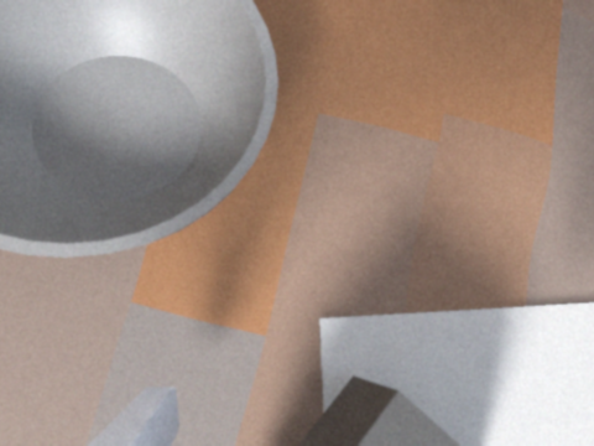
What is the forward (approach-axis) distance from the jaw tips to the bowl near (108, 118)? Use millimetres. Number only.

48

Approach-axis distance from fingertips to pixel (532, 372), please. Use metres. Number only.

0.039

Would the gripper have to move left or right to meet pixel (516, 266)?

right

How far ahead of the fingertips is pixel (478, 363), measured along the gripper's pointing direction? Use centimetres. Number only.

3.7

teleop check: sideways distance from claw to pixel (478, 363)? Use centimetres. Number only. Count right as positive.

+2.7

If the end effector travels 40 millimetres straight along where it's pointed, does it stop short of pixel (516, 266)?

yep

